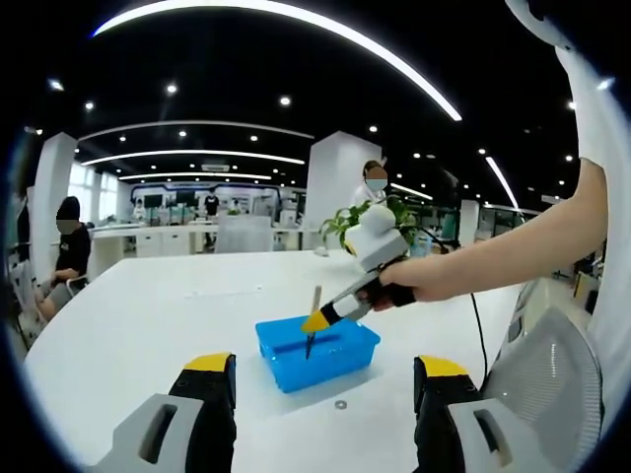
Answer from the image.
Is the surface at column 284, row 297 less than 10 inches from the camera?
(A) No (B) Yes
(A) No
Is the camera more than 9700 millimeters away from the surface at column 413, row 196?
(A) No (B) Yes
(A) No
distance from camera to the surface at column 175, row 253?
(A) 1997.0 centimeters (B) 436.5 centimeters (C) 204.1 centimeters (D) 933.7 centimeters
(C) 204.1 centimeters
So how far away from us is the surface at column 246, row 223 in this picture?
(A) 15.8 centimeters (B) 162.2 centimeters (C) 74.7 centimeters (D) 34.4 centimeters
(B) 162.2 centimeters
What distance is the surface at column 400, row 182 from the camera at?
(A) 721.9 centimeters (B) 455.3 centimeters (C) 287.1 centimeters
(B) 455.3 centimeters
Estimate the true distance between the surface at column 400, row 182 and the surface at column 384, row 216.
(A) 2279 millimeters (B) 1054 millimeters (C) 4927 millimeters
(C) 4927 millimeters
